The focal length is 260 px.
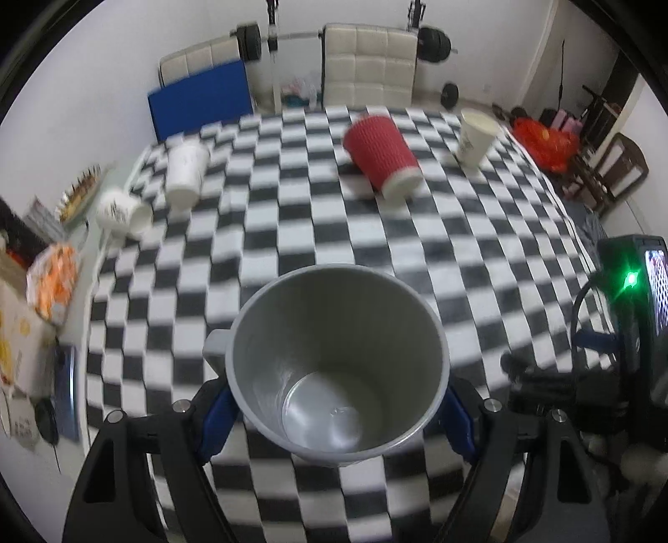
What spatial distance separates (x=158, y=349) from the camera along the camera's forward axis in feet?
0.78

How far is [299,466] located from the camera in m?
0.20

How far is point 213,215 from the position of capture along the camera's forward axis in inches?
12.36

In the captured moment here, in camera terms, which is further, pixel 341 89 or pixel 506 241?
pixel 341 89

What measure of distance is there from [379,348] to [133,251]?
1.209 ft

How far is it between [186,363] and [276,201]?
23.0 cm

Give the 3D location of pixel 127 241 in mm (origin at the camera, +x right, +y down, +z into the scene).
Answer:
(-324, -65, 296)

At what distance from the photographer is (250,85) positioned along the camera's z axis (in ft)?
5.16

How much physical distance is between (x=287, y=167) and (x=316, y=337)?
1.011ft

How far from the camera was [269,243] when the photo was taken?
29.6cm

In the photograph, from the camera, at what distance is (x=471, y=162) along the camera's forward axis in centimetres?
36.4

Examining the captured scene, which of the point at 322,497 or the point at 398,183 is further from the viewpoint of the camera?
the point at 398,183

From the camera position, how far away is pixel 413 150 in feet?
1.25

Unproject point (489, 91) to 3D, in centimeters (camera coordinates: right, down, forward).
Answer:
(156.3, -196.3, 170.3)

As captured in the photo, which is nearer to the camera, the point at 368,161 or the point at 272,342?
the point at 272,342

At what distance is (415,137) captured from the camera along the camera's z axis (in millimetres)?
400

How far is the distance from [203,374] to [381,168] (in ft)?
1.01
